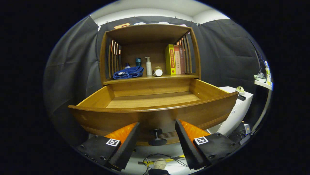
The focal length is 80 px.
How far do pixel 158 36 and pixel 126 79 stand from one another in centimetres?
50.8

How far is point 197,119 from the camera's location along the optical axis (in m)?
0.157

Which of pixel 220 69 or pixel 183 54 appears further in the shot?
pixel 220 69

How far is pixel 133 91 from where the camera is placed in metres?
0.472

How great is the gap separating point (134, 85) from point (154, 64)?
1.269 ft

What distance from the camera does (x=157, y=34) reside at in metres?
0.494

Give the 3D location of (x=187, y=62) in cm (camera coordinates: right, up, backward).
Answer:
(23.6, 25.3, -55.8)

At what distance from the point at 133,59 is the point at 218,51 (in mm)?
1401

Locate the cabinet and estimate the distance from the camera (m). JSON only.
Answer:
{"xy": [150, 48], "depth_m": 0.688}

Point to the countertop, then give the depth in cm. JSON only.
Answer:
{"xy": [169, 76], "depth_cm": 41.3}

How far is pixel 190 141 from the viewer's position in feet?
0.236

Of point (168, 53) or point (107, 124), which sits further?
point (168, 53)

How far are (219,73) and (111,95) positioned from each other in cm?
153.1

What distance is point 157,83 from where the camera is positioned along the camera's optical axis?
0.475 meters

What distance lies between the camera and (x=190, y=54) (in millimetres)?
486

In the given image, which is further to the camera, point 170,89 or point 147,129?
point 170,89

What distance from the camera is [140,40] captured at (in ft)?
1.900

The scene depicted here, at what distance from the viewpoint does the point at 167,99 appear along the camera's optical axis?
42.0cm

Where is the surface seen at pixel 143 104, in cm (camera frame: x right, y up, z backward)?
(-6.7, -7.6, -38.3)

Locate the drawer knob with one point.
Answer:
(156, 137)
